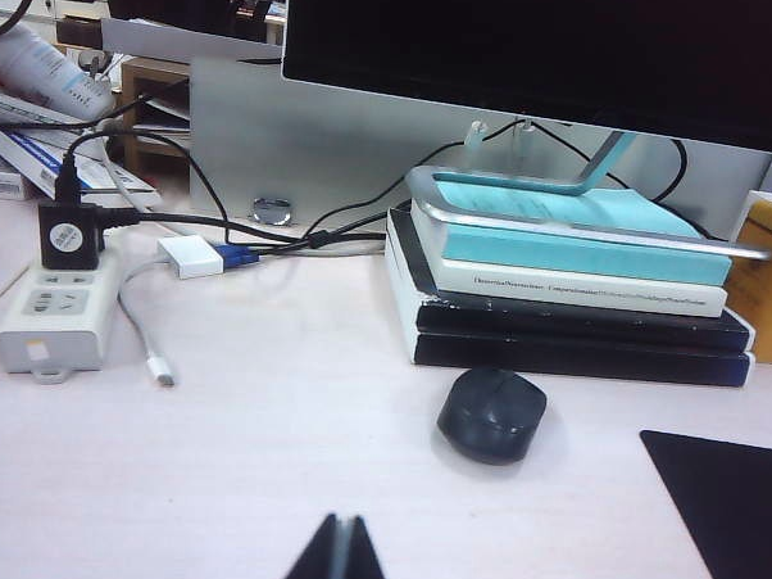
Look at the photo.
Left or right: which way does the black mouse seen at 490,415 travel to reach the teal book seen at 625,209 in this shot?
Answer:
Right
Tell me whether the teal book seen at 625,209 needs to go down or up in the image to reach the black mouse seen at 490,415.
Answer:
Down
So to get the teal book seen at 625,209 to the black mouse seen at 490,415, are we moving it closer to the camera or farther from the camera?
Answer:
Closer
